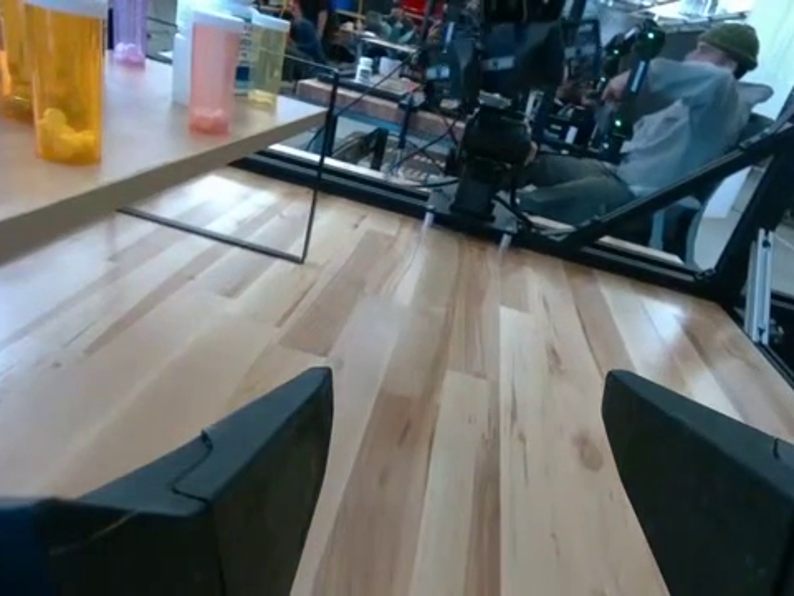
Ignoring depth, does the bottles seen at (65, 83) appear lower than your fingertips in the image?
no

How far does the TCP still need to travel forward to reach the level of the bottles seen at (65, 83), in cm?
12.3 cm

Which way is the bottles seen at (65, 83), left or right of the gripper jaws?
left

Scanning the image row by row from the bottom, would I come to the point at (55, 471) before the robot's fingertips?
yes

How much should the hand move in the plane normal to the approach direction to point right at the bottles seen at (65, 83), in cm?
left by 15.1 cm, up by 6.5 cm

